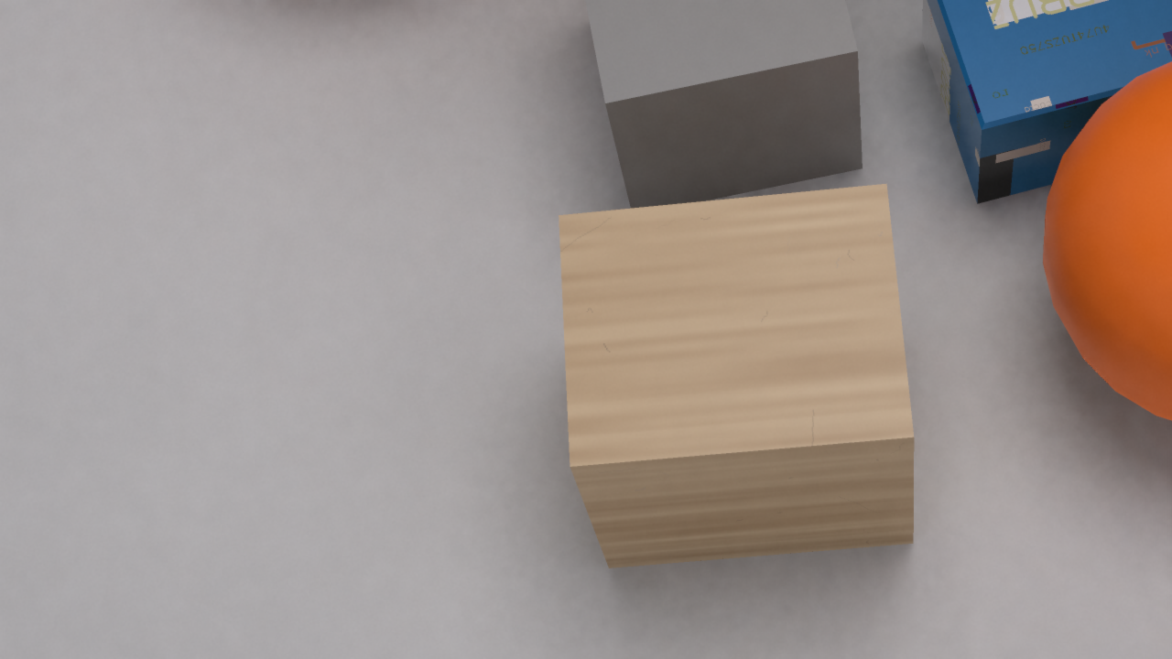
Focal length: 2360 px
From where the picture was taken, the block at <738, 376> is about 40.4 cm away.
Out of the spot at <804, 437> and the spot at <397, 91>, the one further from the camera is the spot at <397, 91>.
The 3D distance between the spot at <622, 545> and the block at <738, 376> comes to 5.3 cm.
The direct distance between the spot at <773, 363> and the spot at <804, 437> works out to 1.5 cm.
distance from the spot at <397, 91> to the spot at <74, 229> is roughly 7.4 cm
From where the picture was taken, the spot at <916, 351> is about 46.4 cm away.
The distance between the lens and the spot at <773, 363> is 40.5 cm.
